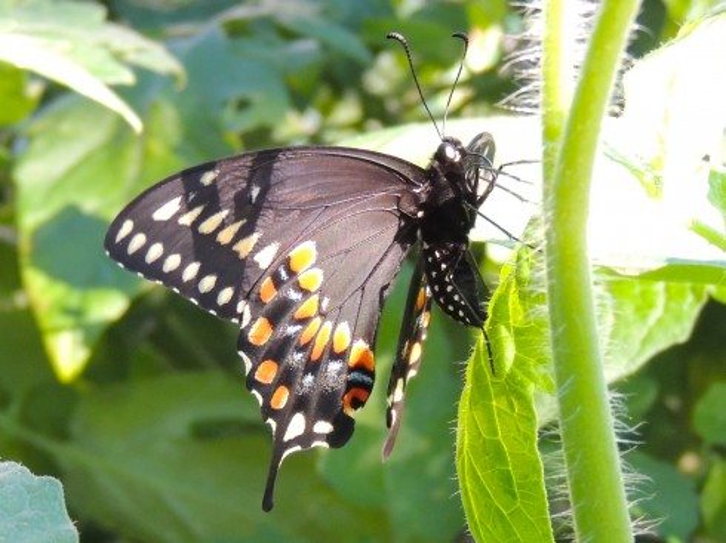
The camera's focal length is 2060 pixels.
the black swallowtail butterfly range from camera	277 mm
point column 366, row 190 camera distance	275 mm
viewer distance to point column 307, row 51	357 mm
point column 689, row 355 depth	341 mm
